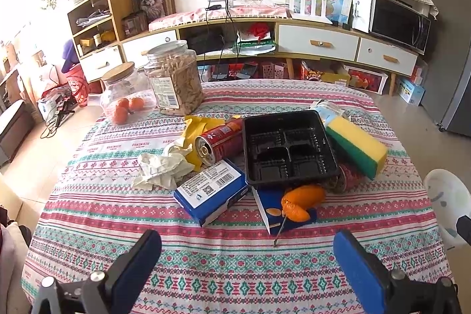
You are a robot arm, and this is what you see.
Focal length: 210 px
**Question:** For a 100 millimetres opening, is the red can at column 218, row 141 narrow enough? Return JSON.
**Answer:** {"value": true}

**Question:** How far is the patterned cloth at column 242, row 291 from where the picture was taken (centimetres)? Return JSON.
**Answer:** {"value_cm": 19.8}

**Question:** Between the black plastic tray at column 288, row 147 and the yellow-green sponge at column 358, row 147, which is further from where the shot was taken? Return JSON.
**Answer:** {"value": "black plastic tray"}

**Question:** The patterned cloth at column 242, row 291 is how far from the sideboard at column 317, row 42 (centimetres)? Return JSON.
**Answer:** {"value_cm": 116.5}

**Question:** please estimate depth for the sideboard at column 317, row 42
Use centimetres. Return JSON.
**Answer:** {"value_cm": 90.3}

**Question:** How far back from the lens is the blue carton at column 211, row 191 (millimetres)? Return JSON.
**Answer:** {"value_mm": 255}

